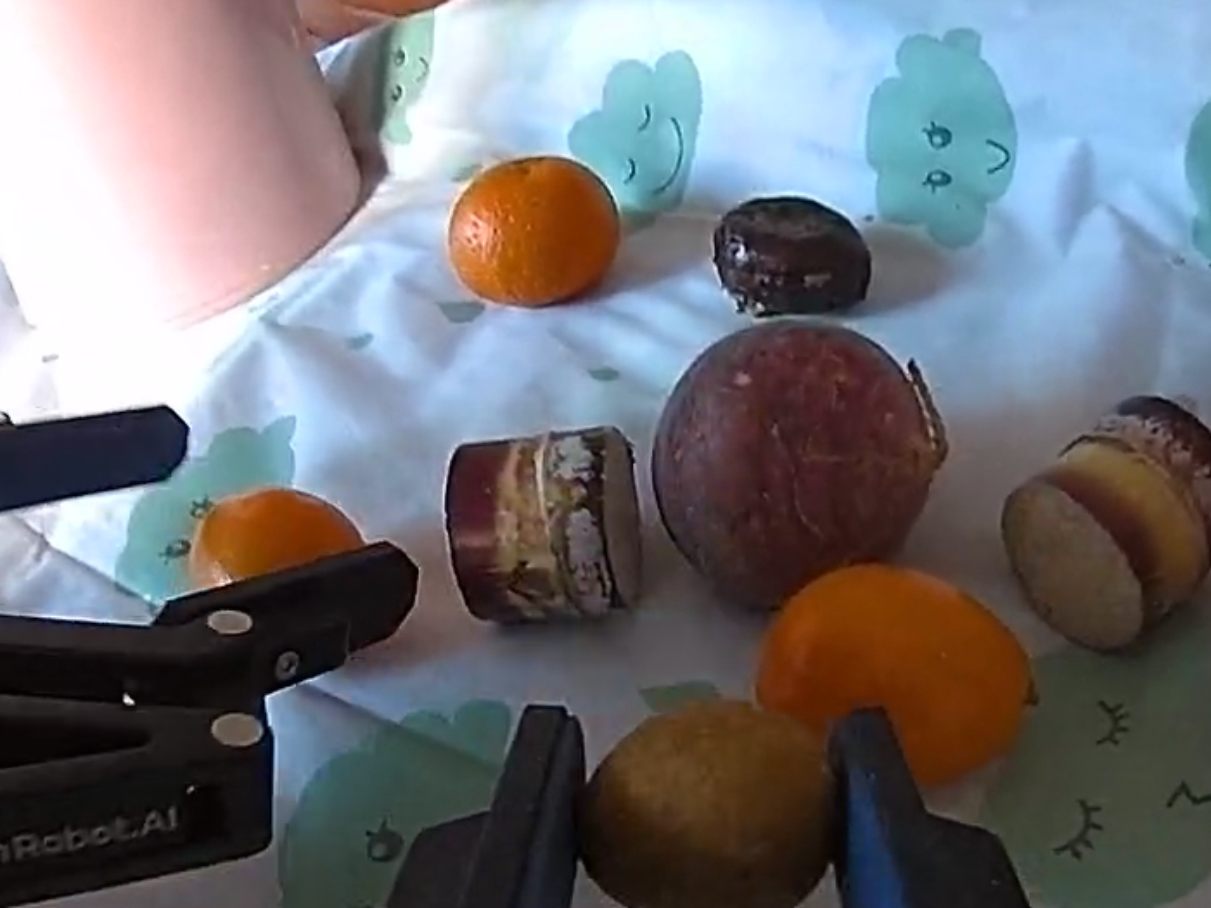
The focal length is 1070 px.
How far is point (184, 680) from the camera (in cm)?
13.8
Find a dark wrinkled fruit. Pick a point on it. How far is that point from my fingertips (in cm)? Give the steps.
Where the fingertips would meet: at (705, 757), depth ≈ 12.9 cm
Dark wrinkled fruit: at (793, 256), depth ≈ 25.3 cm
Forward = object depth - fingertip depth = 25.3 - 12.9 = 12.4 cm
Right of the fingertips ≈ 2.2 cm
Down from the fingertips ≈ -8.7 cm
Distance = √(forward² + right² + down²) = √(12.4² + 2.2² + (-8.7)²) = 15.3 cm
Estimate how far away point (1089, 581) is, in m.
0.166
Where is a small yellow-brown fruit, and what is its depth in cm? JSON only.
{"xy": [706, 815], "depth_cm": 10.4}
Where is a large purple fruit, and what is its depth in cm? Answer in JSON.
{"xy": [793, 464], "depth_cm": 17.0}
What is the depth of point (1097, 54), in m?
0.260
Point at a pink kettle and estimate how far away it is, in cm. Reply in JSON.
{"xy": [97, 2], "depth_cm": 26.3}
